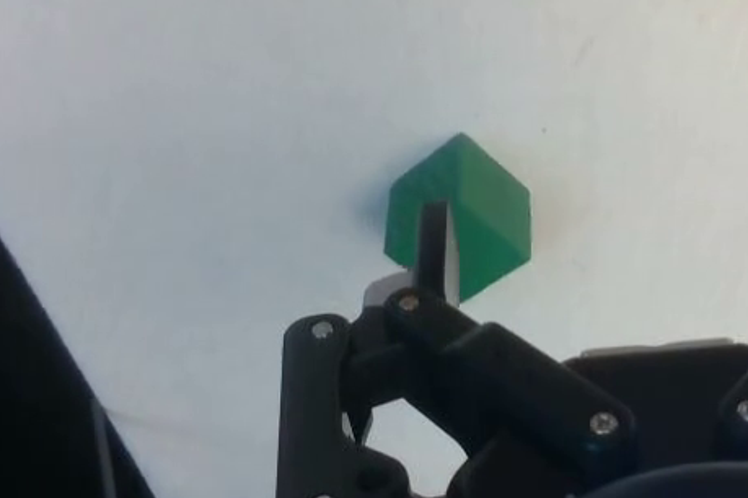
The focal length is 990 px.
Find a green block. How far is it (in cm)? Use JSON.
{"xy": [488, 199], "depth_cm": 45.9}
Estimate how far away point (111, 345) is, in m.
0.583
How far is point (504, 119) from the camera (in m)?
0.464
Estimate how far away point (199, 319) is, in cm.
56.6
